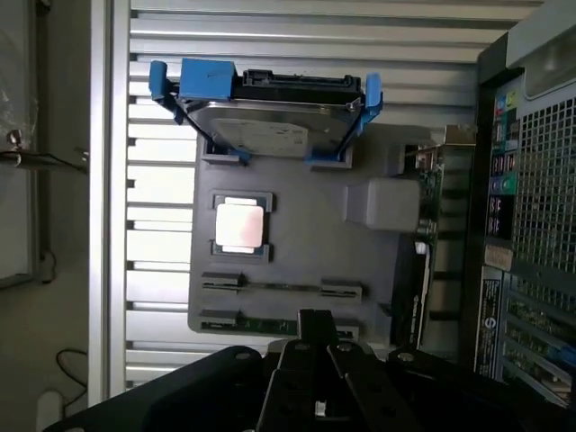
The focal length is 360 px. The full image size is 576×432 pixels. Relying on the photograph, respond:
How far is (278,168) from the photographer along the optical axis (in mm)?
329

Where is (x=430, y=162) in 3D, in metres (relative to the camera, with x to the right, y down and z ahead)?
(0.103, -0.041, 0.253)

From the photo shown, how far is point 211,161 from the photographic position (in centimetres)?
30.7

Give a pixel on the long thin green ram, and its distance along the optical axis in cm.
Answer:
[256,322], 32.8 cm

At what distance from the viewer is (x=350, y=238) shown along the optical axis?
1.086 feet

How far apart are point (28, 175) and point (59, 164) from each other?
2.318 ft

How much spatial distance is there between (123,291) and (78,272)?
1.049m

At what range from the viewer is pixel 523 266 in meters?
0.263

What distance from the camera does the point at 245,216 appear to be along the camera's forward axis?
12.53 inches

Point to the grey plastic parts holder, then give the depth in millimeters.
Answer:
(305, 244), 332 millimeters

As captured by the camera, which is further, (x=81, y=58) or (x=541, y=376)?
(x=81, y=58)

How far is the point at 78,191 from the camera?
121.0 cm

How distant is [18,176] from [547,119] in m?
1.337

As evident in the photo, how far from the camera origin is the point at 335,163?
0.291 meters

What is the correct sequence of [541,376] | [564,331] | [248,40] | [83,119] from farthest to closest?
[83,119], [248,40], [541,376], [564,331]

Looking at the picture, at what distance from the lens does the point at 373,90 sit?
0.556 ft

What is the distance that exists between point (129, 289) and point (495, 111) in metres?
0.378

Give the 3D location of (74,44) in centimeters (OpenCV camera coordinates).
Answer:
(-72.0, -59.5, 118.4)
